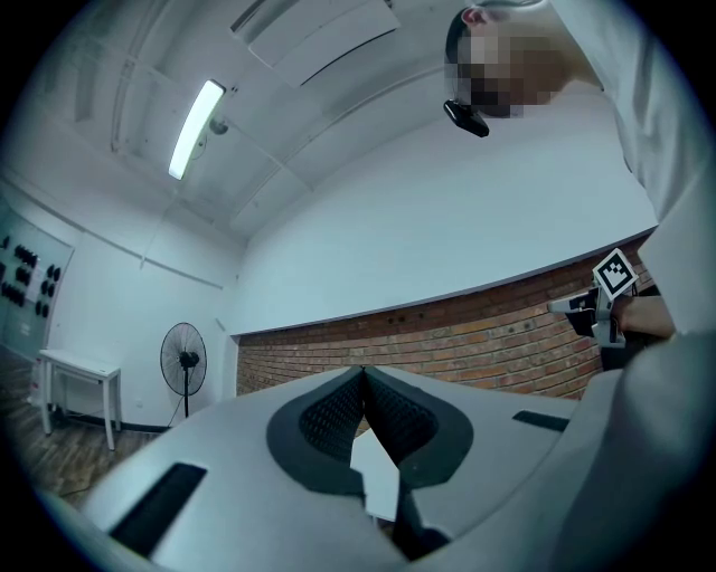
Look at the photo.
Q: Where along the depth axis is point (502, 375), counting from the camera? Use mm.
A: 598
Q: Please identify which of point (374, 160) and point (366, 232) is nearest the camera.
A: point (366, 232)
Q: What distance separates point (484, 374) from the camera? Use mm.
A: 647
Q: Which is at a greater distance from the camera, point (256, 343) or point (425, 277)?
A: point (256, 343)
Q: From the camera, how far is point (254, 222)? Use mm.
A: 2304
